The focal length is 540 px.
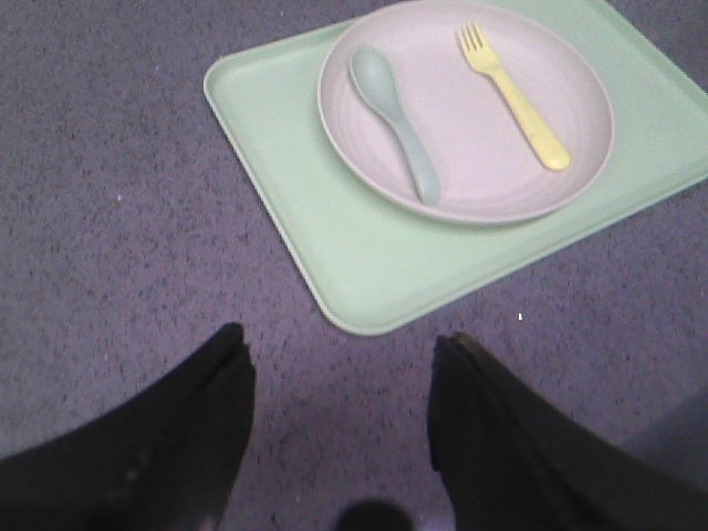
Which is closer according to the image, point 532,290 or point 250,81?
point 532,290

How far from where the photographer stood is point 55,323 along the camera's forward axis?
338 millimetres

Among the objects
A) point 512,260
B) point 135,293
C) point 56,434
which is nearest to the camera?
point 56,434

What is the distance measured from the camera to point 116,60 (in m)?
0.451

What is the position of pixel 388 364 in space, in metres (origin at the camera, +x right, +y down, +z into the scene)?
(0.021, 0.077, 0.340)

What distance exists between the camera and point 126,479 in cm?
6.4

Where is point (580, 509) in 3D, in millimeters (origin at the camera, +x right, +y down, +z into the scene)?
(26, 31, 64)

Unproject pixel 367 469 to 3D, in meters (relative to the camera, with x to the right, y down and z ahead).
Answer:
(0.007, 0.130, 0.309)

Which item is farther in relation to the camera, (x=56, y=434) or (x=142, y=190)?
(x=142, y=190)

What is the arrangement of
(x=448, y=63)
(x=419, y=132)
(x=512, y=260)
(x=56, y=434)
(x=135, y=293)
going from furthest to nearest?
(x=448, y=63) > (x=419, y=132) > (x=512, y=260) > (x=135, y=293) > (x=56, y=434)

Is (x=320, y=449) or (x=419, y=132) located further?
(x=419, y=132)

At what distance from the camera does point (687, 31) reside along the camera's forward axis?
517 mm

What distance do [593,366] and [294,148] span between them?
0.845ft

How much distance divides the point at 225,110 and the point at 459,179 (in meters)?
0.190

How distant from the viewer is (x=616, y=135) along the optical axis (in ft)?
1.455

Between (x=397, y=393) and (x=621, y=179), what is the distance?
24.5 centimetres

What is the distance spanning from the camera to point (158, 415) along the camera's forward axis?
78 mm

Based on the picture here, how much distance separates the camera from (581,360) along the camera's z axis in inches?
13.78

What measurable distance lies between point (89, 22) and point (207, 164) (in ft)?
0.621

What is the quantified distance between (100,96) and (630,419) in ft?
1.447

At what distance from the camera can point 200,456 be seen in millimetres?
87

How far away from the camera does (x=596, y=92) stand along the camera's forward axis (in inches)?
16.89
